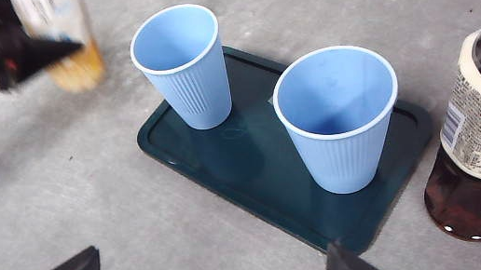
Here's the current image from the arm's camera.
Could you tell me whether the blue cup located at (336, 96) would fit into a gap 20 centimetres wide? True or false? -> true
How far is the blue cup located at (336, 96) located from the tray located at (244, 159)? No need to be exact. Spell it out. -> eleven centimetres
When you look at this picture and think about how far things are from the camera, which would you say is nearer, the bottle located at (463, 187) or the tray located at (244, 159)? -> the bottle
